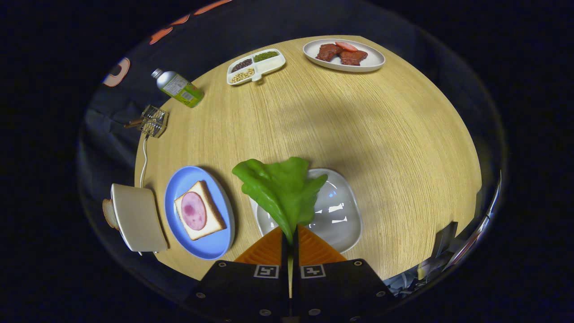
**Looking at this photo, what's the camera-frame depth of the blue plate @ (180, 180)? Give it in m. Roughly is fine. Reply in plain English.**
0.25 m or so.

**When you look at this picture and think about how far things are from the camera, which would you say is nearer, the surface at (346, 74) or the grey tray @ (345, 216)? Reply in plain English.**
The grey tray @ (345, 216) is in front.

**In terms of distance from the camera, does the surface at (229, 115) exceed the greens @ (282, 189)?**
Yes

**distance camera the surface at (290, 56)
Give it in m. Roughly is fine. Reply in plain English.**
Estimated at 0.27 m.

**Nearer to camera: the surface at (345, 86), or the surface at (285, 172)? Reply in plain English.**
That's the surface at (285, 172).

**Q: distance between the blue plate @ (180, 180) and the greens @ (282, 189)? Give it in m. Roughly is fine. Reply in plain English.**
Roughly 0.25 m.

